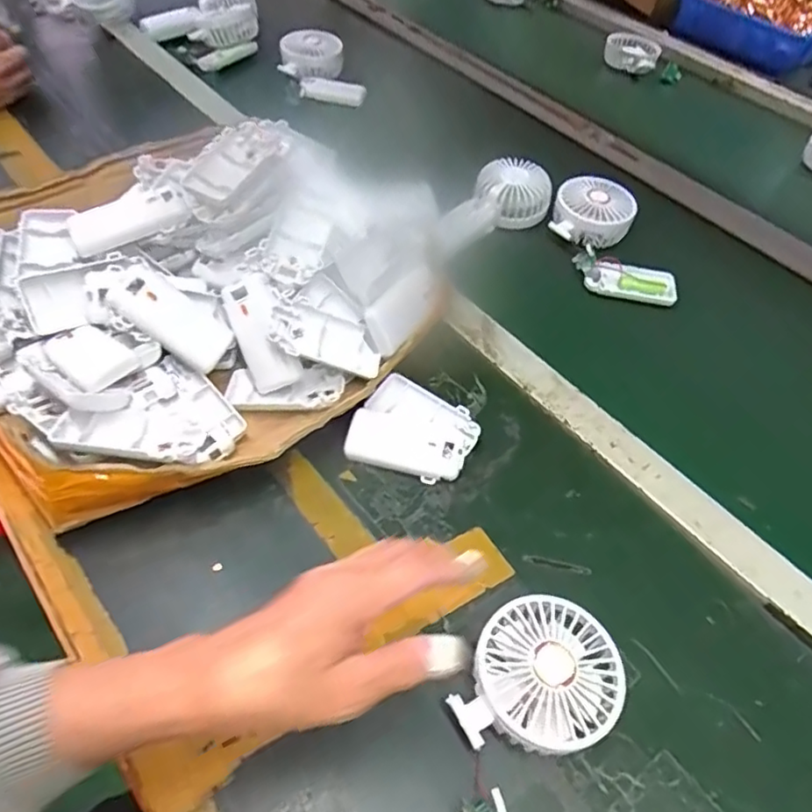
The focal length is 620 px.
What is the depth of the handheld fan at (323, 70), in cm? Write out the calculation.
Edge pixels: (280, 39), (361, 104)
Actual size: about 14.8 cm
Size in the image = sqrt((361 - 280)^2 + (104 - 39)^2) = 104 px
Distance from the camera = focal length * actual size / size in the image = 620 * 14.8 / 104 = 88.2 cm
